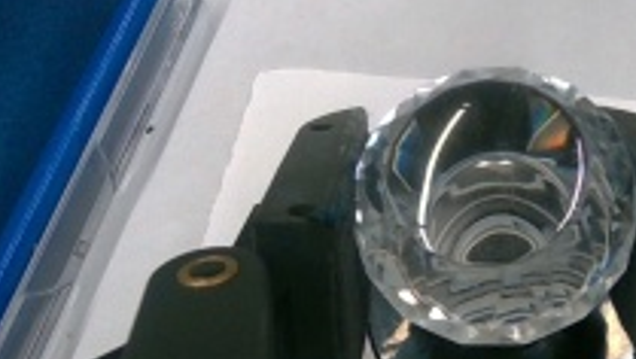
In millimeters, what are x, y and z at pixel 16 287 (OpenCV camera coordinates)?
(-59, 22, 145)

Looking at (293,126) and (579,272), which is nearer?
(579,272)

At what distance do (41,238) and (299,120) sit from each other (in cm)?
6.0

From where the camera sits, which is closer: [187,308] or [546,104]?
[187,308]

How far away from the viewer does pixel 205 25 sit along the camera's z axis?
179 millimetres

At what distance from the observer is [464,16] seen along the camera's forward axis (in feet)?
0.526

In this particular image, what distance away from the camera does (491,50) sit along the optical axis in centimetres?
15.5

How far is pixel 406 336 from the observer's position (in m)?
0.102

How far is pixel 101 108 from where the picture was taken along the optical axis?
159 mm

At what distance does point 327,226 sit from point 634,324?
48 millimetres

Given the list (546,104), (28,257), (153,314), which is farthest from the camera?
(28,257)

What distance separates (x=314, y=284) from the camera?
0.273 feet

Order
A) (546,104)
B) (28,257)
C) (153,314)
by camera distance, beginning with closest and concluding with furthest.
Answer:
(153,314), (546,104), (28,257)

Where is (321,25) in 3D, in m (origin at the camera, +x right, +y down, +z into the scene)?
(0.001, -0.038, 0.170)

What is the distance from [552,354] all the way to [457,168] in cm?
3.2

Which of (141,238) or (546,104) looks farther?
(141,238)

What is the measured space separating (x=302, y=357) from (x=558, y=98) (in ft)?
0.174

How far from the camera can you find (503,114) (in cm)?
9.9

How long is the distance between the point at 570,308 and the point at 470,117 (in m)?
0.033

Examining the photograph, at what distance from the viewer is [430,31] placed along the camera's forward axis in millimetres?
161

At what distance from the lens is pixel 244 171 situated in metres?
0.158

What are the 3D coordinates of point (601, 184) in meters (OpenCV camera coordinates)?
(0.040, 0.001, 0.088)
